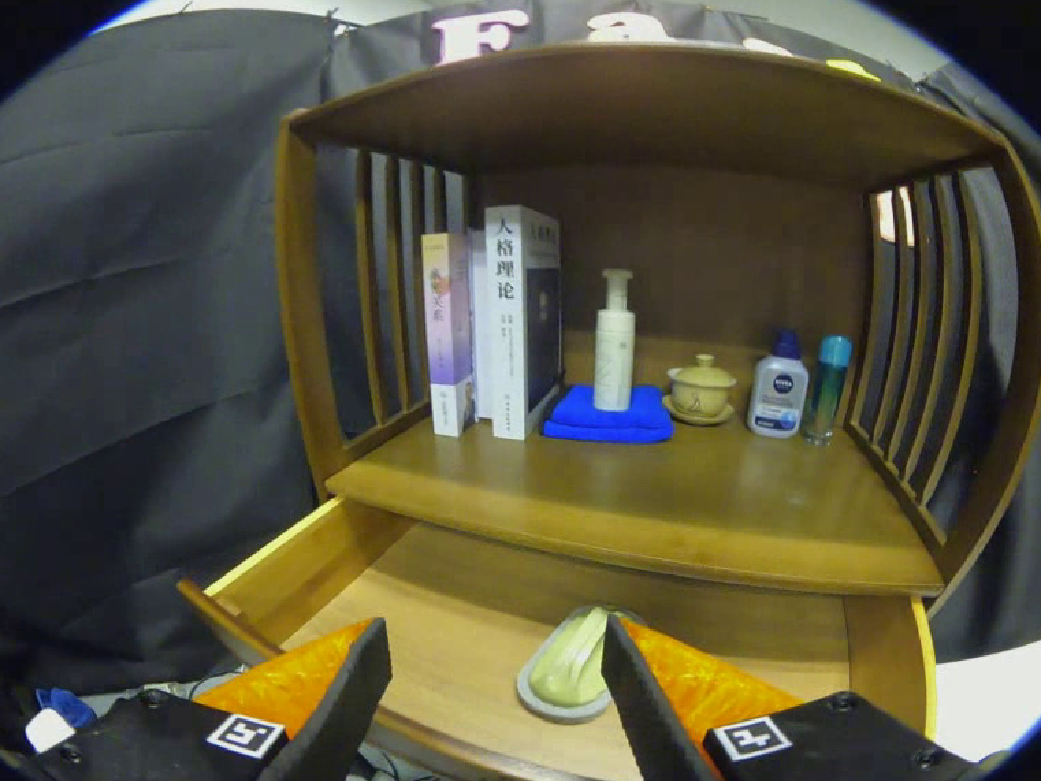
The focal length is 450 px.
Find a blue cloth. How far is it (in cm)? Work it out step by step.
Location: (580, 423)
Edge pixels: (552, 412), (668, 415)
Apparent size = sqrt((668 - 552)^2 + (415 - 412)^2) = 116 px
Real size ≈ 12.0 cm
Distance = focal length * real size / apparent size = 450 * 12.0 / 116 = 46.6 cm
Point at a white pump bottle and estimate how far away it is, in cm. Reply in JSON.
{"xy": [616, 324], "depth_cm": 44.4}
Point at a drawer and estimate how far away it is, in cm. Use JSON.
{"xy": [471, 594], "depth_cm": 38.4}
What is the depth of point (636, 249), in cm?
48.2
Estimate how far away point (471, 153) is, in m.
0.401
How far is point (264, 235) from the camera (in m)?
0.749
